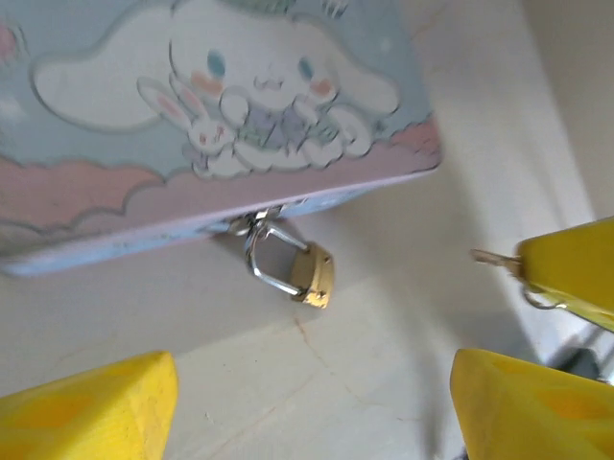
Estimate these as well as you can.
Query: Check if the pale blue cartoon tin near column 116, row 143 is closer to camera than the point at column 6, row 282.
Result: yep
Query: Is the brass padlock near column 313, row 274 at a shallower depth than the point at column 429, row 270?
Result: yep
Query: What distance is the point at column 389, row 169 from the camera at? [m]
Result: about 0.149 metres
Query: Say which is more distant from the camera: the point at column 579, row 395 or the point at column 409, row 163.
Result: the point at column 409, row 163
